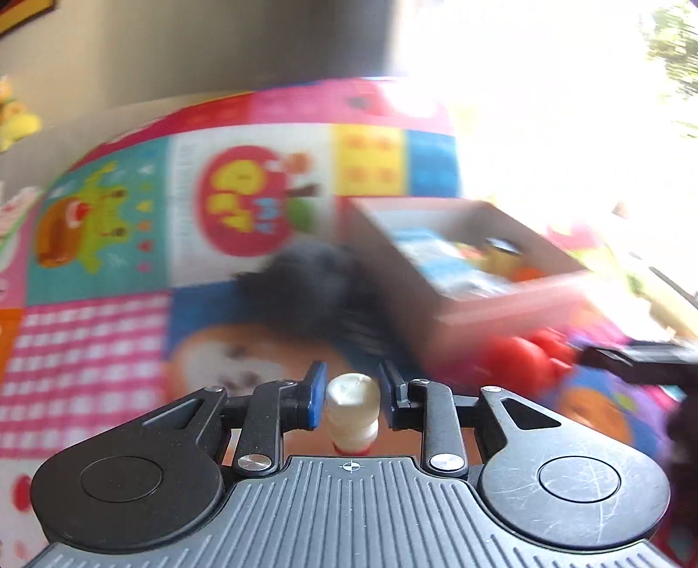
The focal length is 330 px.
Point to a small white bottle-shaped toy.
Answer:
(352, 403)

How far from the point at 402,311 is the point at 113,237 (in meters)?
0.31

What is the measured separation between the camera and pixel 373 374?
0.769 feet

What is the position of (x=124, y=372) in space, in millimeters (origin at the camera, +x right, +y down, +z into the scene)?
(-176, 66, 205)

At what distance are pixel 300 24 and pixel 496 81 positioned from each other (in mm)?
723

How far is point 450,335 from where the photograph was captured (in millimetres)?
220

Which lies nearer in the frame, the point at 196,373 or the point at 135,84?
the point at 196,373

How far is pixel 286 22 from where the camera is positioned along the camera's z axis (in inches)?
33.79

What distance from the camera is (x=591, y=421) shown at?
0.19 m

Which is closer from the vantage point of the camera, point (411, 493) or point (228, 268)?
point (411, 493)

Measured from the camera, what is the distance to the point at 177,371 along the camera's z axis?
0.22m

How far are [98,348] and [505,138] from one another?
624 mm

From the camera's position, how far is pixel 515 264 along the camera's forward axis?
0.33 metres

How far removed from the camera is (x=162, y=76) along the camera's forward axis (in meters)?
0.80

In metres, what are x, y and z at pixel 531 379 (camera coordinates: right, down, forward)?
(0.120, 0.060, 0.186)

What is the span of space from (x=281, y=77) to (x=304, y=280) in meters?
1.08

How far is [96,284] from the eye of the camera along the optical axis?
0.27 meters

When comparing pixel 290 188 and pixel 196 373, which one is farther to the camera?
pixel 290 188
